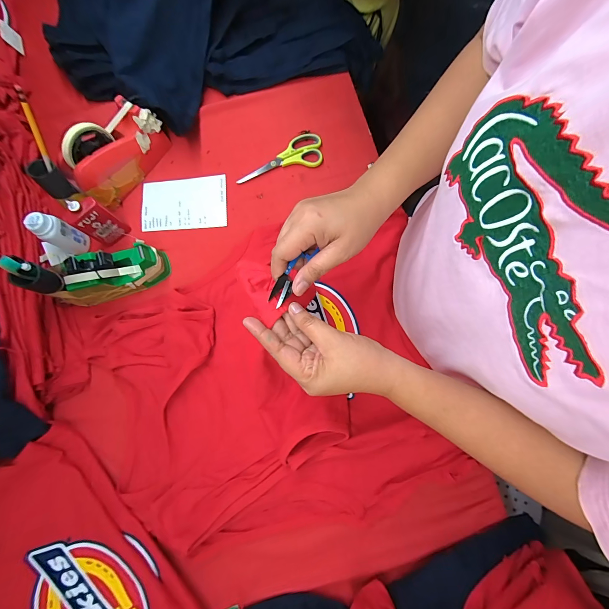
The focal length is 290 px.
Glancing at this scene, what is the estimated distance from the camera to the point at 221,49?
59.8cm

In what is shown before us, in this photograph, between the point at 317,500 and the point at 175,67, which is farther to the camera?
the point at 175,67

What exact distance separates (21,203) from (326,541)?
0.786 metres

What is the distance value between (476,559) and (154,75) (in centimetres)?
104.8

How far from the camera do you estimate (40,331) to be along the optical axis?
0.483 m

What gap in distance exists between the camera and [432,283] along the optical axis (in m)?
0.326

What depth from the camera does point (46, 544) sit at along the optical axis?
17.02 inches

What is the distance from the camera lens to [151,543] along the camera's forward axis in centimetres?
44.7

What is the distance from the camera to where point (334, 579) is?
1.455ft

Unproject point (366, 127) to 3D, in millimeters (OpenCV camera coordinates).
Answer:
(128, -368, 595)

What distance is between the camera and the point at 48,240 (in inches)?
19.18

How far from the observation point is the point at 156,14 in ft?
1.829

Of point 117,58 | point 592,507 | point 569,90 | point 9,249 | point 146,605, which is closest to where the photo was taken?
point 569,90

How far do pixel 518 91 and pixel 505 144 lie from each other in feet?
0.104

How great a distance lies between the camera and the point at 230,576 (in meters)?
0.446

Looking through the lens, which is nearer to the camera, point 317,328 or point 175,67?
point 317,328

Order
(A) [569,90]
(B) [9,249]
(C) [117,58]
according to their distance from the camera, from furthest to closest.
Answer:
(C) [117,58]
(B) [9,249]
(A) [569,90]

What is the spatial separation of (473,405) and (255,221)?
0.471 meters

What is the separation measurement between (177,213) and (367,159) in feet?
1.309

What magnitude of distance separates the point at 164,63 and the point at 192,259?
1.296 feet

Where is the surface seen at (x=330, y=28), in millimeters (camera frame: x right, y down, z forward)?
(56, -609, 633)

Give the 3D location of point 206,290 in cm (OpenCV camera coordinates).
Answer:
(-17.5, -2.4, 51.2)

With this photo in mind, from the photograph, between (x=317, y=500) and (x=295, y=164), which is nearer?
(x=317, y=500)
